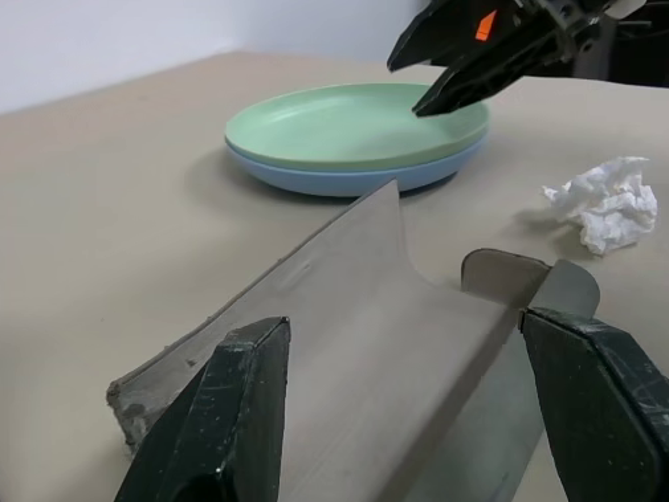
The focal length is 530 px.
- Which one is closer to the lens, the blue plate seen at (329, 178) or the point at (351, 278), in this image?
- the point at (351, 278)
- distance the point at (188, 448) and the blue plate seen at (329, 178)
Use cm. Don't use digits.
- twenty-six centimetres
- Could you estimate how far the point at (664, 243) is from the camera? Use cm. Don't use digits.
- twenty-seven centimetres
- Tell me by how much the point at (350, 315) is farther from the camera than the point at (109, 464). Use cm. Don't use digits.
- four centimetres
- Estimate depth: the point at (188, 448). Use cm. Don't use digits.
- six centimetres
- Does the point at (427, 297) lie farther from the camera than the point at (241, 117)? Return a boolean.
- false
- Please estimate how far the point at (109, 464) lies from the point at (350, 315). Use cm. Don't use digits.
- ten centimetres
